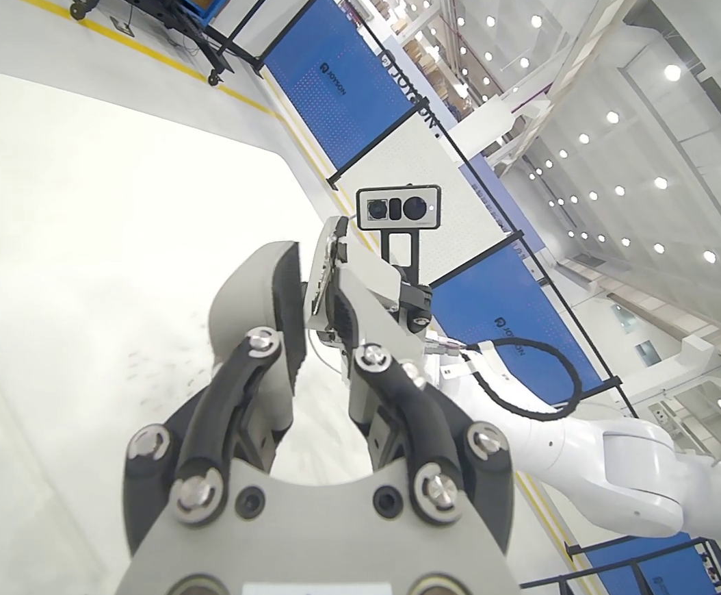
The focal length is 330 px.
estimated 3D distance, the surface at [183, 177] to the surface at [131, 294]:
0.20 metres
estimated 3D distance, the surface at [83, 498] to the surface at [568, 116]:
7.05 metres
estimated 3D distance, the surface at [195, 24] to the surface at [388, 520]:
3.05 metres
